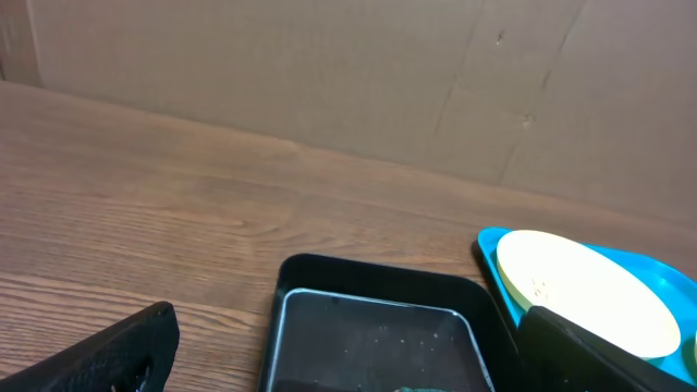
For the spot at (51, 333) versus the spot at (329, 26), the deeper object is the spot at (329, 26).
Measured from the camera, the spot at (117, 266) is 12 in away.
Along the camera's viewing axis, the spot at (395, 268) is 12 in out.
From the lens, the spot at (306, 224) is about 16 in away.
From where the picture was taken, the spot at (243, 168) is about 19 in away.
